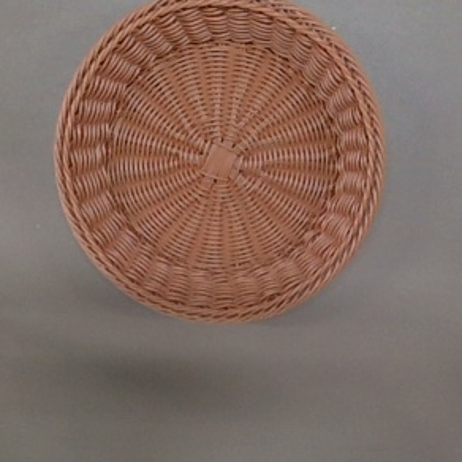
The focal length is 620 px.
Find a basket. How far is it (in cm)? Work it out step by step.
Pixel: (220, 128)
Edges: (56, 155), (383, 155)
Size in pixels = 383 - 56 = 327 px
Real size: about 28.9 cm
Depth = focal length * real size / size in pixels = 620 * 28.9 / 327 = 54.8 cm
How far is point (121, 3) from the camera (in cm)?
56.8
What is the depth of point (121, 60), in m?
0.543
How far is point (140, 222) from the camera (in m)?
0.599
